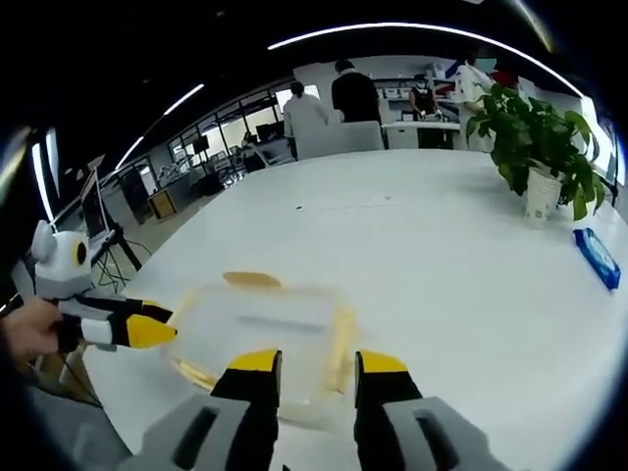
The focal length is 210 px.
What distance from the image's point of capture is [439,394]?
0.408 feet

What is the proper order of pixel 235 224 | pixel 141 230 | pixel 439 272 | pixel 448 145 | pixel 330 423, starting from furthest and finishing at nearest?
pixel 141 230 > pixel 448 145 > pixel 235 224 > pixel 439 272 > pixel 330 423

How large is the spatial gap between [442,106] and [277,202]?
480.7 centimetres

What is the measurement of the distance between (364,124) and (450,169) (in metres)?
0.50

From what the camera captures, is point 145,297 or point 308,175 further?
point 308,175

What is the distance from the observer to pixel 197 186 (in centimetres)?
416.6

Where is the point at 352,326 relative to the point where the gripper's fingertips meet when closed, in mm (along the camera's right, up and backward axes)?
(30, -25, -83)

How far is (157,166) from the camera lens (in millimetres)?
4257

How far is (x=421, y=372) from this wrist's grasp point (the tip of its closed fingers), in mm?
105

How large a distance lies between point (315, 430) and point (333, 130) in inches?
42.62

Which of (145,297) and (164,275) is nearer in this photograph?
(145,297)

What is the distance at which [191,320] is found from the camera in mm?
267

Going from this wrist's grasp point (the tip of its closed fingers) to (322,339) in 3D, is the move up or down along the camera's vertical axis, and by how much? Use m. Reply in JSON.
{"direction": "down", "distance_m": 0.038}

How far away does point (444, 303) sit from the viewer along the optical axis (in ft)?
0.65

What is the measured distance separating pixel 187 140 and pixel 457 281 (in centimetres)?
667.6

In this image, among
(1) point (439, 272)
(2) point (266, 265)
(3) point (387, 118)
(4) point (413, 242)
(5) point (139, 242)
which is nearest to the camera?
(1) point (439, 272)

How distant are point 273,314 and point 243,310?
0.05m

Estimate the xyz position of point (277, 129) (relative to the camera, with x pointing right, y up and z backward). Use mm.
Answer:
(-853, 2808, -4070)

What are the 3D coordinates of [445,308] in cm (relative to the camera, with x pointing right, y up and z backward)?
(14.7, -6.3, -19.3)

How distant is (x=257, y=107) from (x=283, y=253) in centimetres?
562.0

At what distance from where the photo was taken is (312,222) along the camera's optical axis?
1.380ft

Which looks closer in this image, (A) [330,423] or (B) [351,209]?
(A) [330,423]

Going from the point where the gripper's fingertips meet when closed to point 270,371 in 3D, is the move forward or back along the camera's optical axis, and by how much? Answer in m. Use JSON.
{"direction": "back", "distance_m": 0.046}

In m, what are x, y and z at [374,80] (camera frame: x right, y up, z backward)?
(1.271, 3.652, -3.152)

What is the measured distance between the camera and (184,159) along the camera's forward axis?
3.93 m

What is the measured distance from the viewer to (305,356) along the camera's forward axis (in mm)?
194

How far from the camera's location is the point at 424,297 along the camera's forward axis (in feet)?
0.70
